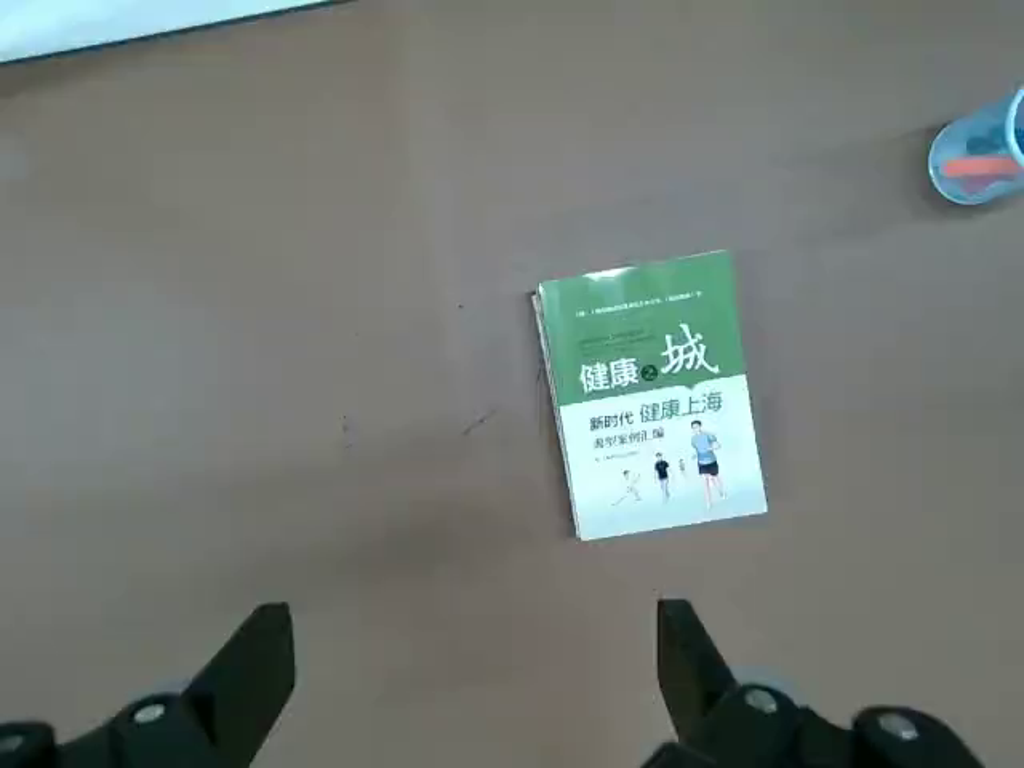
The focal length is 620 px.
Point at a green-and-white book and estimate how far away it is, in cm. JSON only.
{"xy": [655, 392], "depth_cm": 56.1}
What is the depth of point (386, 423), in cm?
60.5
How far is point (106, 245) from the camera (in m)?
0.596
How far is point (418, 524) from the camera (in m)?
0.609
